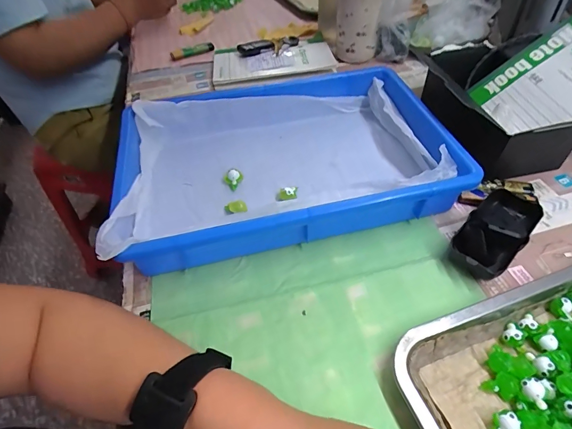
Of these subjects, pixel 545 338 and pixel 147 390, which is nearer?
pixel 147 390

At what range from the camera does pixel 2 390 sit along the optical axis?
25.1cm

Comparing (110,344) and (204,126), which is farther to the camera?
(204,126)

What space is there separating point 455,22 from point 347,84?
19.6cm

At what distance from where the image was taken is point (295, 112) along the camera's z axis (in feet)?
1.691

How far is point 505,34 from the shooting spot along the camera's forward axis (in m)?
0.526

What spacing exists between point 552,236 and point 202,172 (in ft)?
1.308

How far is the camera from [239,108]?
491 millimetres

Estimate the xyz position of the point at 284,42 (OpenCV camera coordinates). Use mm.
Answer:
(-2, -297, 613)

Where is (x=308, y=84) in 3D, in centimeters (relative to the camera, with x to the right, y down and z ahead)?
(3.3, -18.9, 51.8)

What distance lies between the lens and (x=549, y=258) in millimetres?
349

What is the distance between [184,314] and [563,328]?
0.314 metres

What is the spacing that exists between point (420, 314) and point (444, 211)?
13.2 centimetres

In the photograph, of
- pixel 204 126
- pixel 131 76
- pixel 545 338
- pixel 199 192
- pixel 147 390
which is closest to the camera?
pixel 147 390

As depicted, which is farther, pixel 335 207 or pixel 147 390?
pixel 335 207

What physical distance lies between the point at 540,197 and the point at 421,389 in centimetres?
27.1

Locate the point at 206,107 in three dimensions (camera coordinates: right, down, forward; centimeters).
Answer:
(-10.6, -14.3, 47.4)

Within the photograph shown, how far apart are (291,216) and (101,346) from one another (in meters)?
0.181

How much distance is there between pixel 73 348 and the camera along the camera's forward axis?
257mm

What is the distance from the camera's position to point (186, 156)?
484mm

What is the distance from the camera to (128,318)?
28.3 centimetres

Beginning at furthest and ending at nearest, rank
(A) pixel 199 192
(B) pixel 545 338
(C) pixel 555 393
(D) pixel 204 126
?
1. (D) pixel 204 126
2. (A) pixel 199 192
3. (B) pixel 545 338
4. (C) pixel 555 393

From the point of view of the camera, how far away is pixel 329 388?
28.1cm
